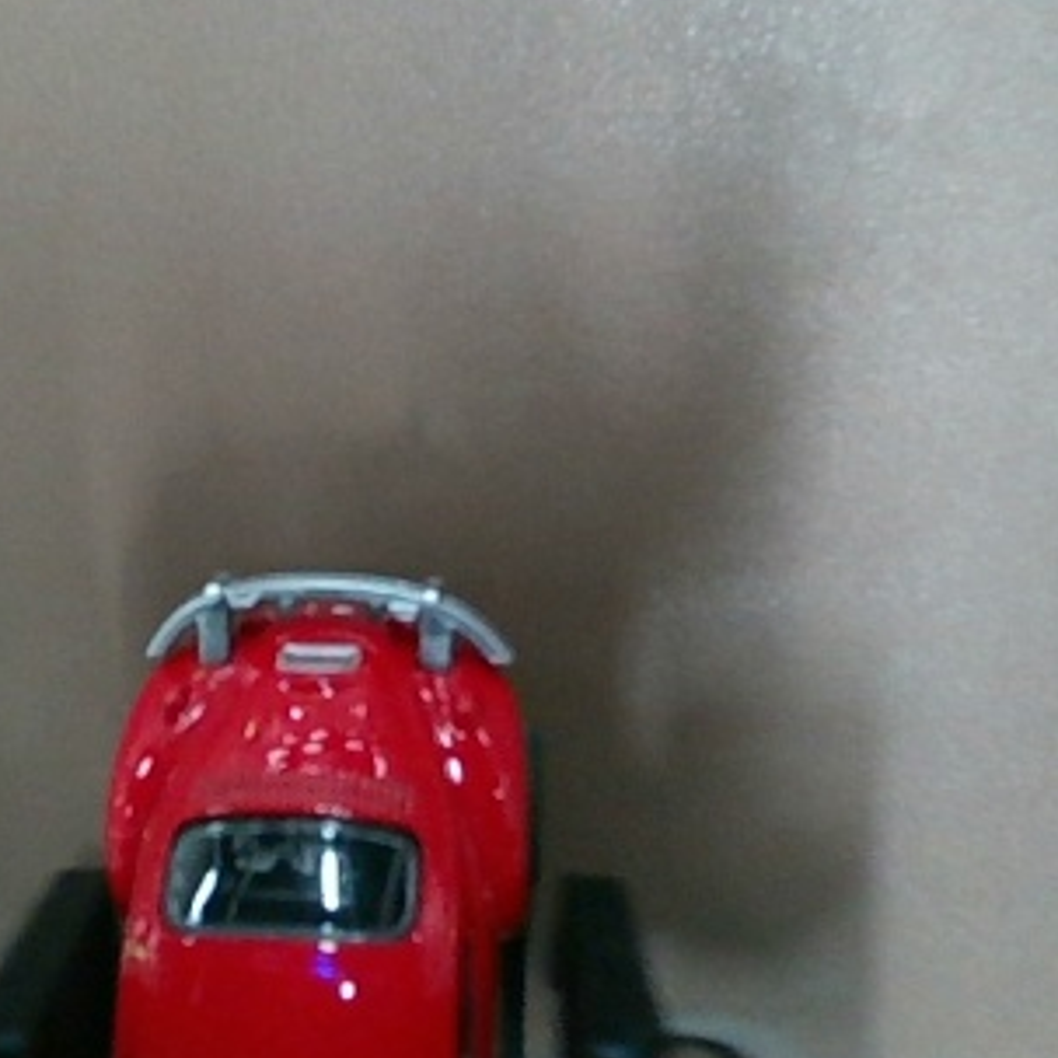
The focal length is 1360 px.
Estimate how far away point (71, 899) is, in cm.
14.7
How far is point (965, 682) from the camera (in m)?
0.154
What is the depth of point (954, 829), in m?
0.157
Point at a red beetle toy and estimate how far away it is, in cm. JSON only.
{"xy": [316, 829], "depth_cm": 12.6}
